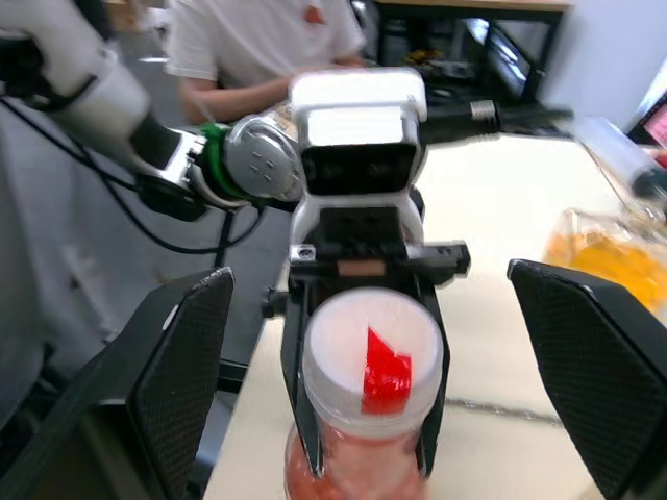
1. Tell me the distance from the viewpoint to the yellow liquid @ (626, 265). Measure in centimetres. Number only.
32.5
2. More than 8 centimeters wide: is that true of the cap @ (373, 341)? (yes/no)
no
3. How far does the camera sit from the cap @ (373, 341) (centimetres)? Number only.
10.1
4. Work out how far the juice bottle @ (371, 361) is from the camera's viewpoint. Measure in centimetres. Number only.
9.9
